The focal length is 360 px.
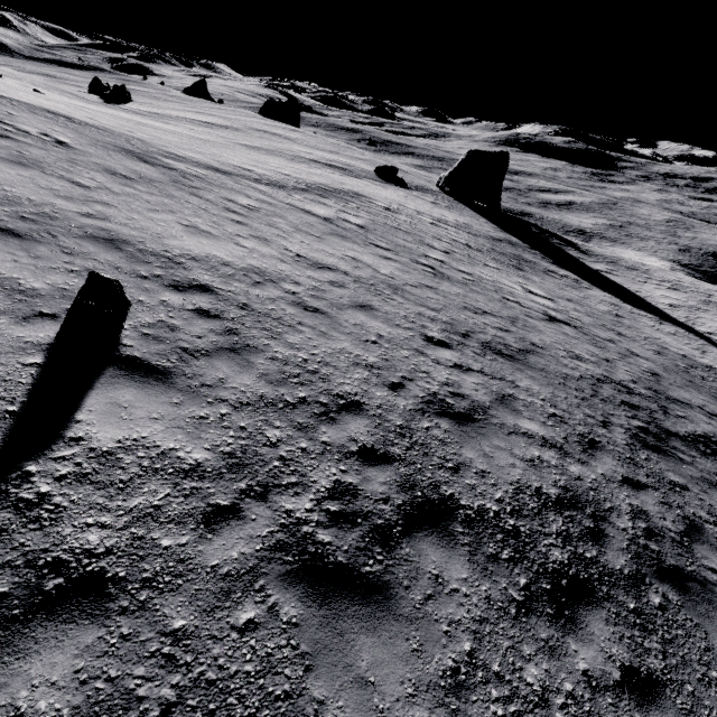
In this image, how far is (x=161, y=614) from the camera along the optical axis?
3.18 m

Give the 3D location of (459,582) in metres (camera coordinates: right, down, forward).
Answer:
(1.27, 2.81, 4.50)

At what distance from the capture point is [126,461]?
4.09 metres

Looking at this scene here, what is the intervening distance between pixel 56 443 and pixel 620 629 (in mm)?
7360

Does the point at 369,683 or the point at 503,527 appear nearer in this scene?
the point at 369,683

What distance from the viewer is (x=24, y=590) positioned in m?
2.95

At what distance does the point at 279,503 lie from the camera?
4406mm

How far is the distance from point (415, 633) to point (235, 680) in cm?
186

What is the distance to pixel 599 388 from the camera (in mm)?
10883

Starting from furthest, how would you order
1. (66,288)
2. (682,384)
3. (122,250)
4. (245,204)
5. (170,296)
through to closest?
(682,384) > (245,204) > (122,250) > (170,296) > (66,288)

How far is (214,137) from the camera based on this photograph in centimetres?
3375

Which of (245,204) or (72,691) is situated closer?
(72,691)

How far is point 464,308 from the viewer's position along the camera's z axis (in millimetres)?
12289

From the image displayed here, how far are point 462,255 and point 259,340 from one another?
14.9 meters

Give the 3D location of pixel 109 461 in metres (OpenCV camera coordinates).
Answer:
(-2.79, 1.15, 4.02)

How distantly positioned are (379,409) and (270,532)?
9.79ft

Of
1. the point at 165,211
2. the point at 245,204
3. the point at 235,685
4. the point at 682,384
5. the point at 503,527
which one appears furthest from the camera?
the point at 682,384

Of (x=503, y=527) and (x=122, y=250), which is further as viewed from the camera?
(x=122, y=250)

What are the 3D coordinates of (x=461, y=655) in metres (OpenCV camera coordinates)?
(1.10, 3.20, 3.86)

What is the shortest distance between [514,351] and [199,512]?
962 centimetres

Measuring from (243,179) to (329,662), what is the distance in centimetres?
1849

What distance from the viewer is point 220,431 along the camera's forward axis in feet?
16.1

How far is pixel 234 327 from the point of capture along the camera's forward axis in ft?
22.6
